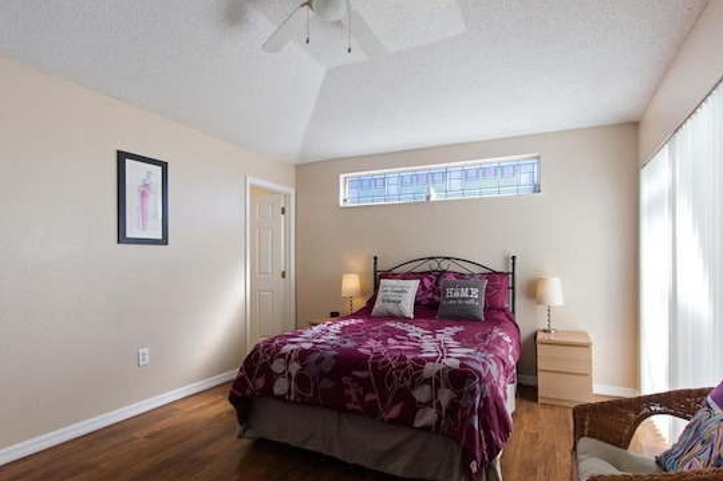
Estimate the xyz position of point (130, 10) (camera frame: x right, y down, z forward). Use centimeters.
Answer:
(-137, -136, 228)

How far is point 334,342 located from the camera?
7.77 feet

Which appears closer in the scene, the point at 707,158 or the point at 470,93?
the point at 707,158

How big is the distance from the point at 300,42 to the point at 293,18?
78 cm

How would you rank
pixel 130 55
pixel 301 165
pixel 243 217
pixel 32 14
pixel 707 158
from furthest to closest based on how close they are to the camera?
1. pixel 301 165
2. pixel 243 217
3. pixel 130 55
4. pixel 32 14
5. pixel 707 158

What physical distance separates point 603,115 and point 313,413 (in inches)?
135

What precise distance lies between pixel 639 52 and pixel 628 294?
2024 mm

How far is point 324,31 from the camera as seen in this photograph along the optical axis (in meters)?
2.50

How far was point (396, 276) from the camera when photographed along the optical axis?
153 inches

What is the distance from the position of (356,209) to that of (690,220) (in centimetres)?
316

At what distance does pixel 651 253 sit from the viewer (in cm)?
277

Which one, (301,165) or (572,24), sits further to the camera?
(301,165)

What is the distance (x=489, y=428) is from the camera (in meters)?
1.73

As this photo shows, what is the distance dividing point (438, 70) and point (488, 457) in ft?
8.36

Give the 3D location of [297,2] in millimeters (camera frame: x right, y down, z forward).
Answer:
(-380, -1435, 2283)

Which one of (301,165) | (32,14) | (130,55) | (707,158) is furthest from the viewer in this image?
(301,165)

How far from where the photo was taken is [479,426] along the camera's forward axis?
172 centimetres

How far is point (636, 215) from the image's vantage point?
3.23 m

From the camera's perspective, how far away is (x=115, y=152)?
2971 millimetres

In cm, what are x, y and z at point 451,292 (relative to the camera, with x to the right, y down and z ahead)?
(84, 49, 335)

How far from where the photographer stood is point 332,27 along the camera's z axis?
2.45m

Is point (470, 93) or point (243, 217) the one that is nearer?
point (470, 93)

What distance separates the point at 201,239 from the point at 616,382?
13.7 ft
